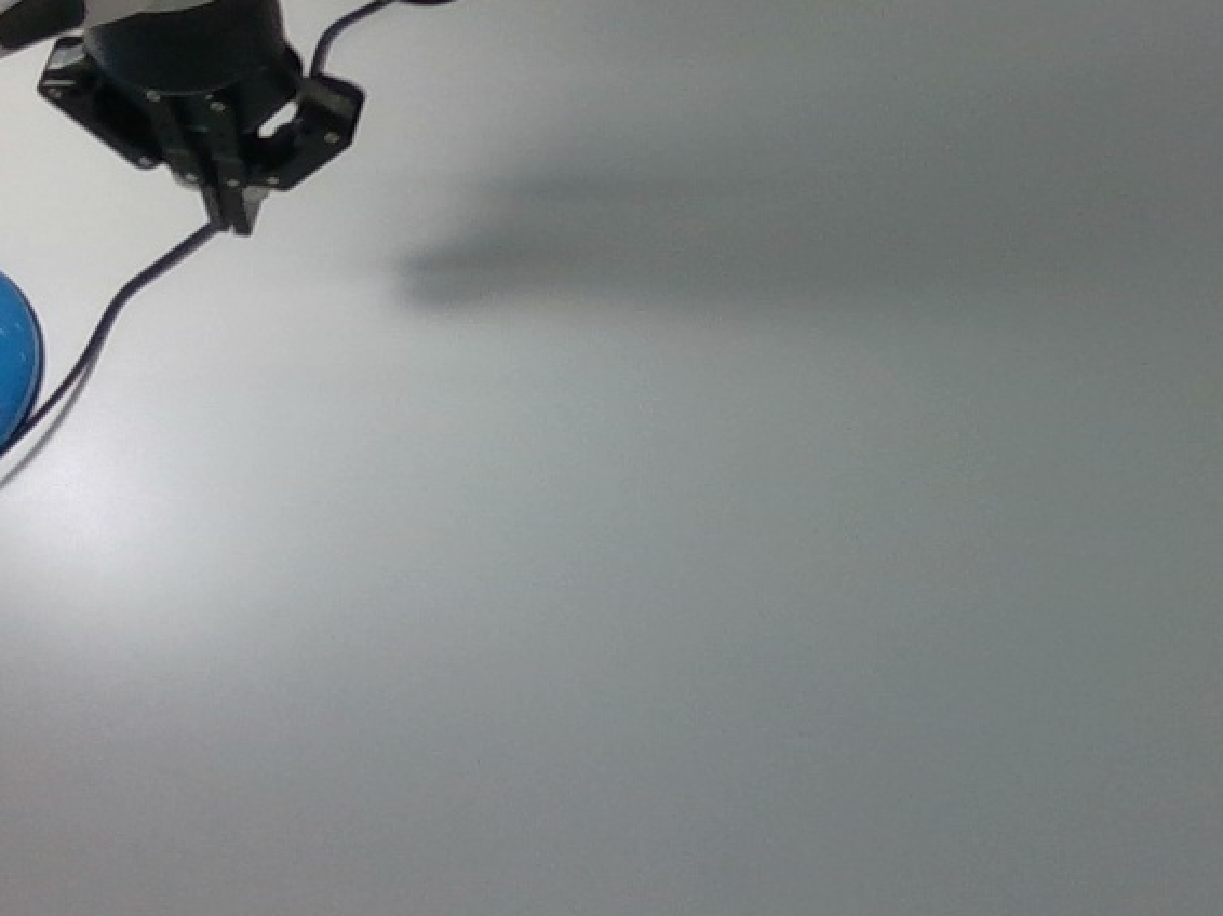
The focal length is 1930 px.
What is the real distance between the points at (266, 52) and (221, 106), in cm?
3.6
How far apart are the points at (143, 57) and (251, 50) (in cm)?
4.1
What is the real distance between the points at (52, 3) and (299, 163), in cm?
15.6
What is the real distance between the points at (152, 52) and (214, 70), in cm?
2.4
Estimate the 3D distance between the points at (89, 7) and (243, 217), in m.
0.194
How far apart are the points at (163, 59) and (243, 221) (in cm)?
14.8
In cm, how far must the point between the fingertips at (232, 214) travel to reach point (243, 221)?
1.2
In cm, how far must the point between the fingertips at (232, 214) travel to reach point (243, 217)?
1.4
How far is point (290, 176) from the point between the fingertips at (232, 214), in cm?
6.7
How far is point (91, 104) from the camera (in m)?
0.790
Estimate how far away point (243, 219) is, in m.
0.854
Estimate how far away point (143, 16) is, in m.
0.700
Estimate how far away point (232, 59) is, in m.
0.731
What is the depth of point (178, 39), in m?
0.708
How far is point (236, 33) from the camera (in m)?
0.721
